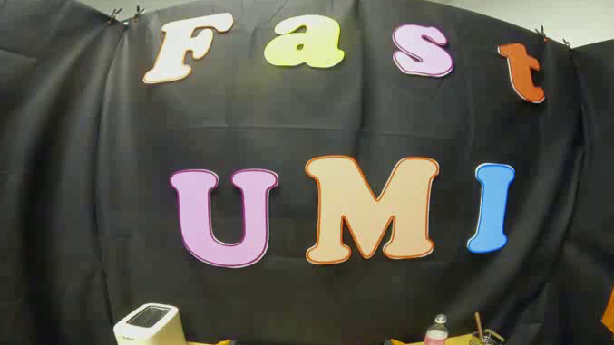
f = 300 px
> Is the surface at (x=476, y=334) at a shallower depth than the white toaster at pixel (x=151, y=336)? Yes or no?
no
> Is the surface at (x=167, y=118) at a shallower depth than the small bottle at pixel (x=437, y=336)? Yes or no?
no
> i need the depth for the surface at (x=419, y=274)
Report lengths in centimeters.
69.4 cm
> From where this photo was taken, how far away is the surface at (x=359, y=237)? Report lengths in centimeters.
68.8 cm
